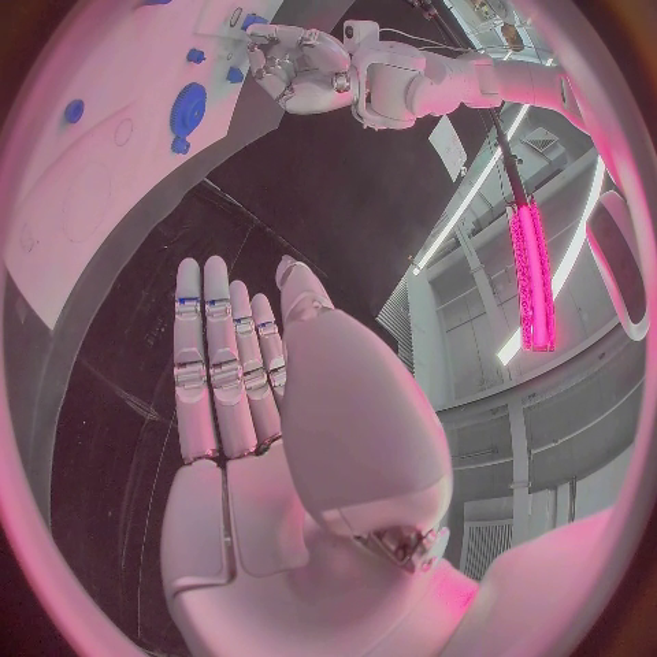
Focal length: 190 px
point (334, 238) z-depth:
0.961 m
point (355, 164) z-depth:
0.800 m
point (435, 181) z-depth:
0.858 m
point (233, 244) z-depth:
0.762 m
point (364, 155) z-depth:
0.781 m
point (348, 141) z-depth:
0.742 m
